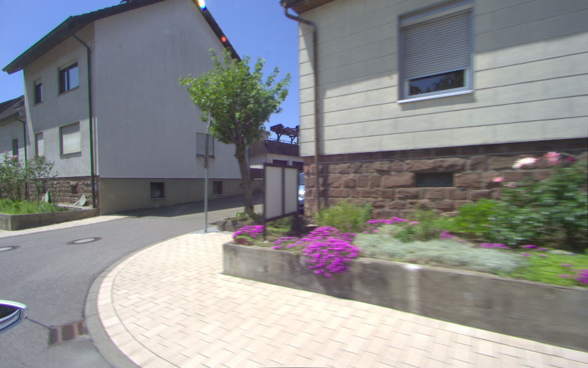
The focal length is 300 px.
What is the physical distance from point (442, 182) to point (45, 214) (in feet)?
41.6

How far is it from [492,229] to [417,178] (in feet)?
6.33

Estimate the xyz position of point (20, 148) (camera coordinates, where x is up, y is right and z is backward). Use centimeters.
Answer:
(239, -1644, -1806)

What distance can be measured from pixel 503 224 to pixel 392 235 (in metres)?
1.35

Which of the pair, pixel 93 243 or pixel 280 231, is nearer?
pixel 280 231

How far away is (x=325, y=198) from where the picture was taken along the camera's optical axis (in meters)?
6.52

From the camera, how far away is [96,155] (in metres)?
12.5

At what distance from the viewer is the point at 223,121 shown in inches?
323

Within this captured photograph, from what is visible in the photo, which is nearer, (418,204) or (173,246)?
(418,204)

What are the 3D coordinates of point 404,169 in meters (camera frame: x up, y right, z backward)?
(0.35, 2.04, -5.56)

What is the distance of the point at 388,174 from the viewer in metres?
5.75

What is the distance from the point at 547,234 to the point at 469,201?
1.79 meters

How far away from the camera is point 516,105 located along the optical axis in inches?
179

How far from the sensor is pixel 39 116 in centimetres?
1605

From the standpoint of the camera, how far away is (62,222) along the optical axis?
37.1 ft

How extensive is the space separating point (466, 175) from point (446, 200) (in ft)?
1.64

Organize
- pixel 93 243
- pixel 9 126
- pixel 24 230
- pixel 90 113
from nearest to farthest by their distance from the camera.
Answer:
pixel 93 243 → pixel 24 230 → pixel 90 113 → pixel 9 126

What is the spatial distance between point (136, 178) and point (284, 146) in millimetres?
15232

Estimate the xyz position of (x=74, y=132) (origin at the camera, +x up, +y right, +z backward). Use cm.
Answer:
(254, -1012, -1386)

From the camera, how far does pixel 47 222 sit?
11060mm

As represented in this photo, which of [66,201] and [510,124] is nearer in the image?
[510,124]

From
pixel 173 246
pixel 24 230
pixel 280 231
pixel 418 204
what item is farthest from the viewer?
pixel 24 230

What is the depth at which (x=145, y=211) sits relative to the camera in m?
13.4
